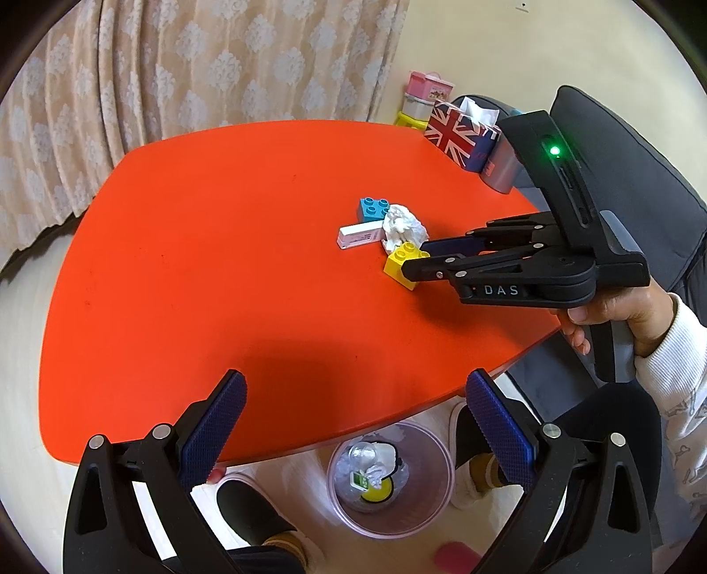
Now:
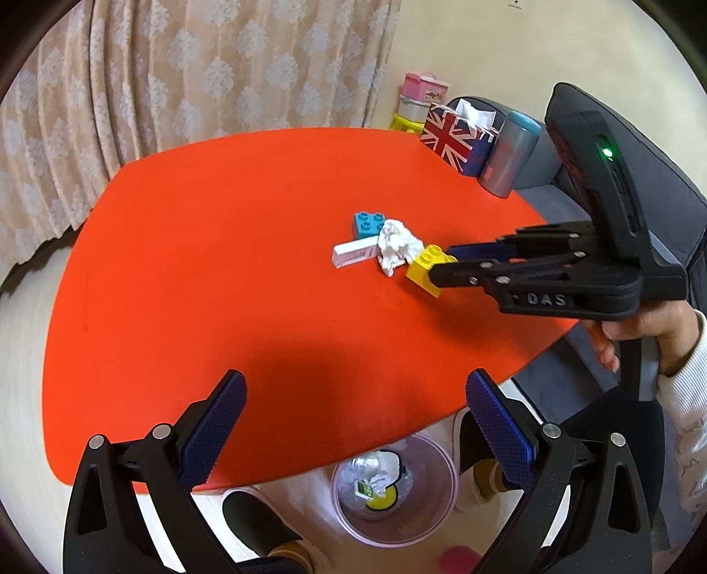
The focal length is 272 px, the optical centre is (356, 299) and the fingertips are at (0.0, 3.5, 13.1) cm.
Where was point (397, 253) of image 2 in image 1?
[401, 237]
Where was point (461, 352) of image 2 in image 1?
[454, 342]
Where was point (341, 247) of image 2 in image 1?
[347, 229]
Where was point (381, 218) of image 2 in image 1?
[385, 204]
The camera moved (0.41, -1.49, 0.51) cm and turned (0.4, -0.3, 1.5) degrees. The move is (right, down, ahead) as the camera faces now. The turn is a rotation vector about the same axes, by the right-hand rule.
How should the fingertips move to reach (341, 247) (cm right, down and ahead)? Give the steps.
Same point in image 1: (347, 229)
Lens distortion: small
With the camera's turn undone = (347, 229) rotated by (-0.4, 0.3, -1.5) degrees = (347, 231)
Shift in y = 231 - 247 = -16 px
Pixels from centre = 231 - 299 = -68 px
Depth = (focal length · move down - pixels from centre · move ahead) / shift = (272 · (-1.49) - (-68) · 0.51) / (-16) = (-405.28 - (-34.68)) / (-16) = -370.6 / (-16) = 23.2 cm
Right of the camera = (x - centre x) · depth / focal length = (341 - 356) · 23.2 / 272 = -1.3 cm
Down from the camera = (y - centre y) · depth / focal length = (247 - 299) · 23.2 / 272 = -4.4 cm
Offset = (right, down, depth) - fingertips = (-1.3, -4.4, 23.2) - (0.0, 3.5, 13.1) = (-1.3, -7.9, 10.1) cm
Between the fingers? no
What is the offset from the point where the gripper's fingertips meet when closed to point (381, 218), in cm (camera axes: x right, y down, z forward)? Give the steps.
Same point in image 1: (385, 204)
Lens distortion: too large to triangulate
Depth by eye ≈ 26.4 cm
Right of the camera ≈ 2.5 cm
Down from the camera ≈ -8.1 cm
Offset = (right, down, depth) - fingertips = (2.5, -8.1, 26.4) - (0.0, 3.5, 13.1) = (2.5, -11.6, 13.3) cm
Between the fingers? no
